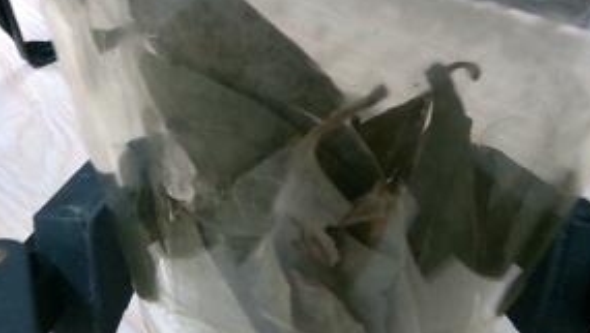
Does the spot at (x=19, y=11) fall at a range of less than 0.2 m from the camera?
nope
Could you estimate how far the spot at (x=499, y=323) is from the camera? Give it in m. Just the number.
0.173
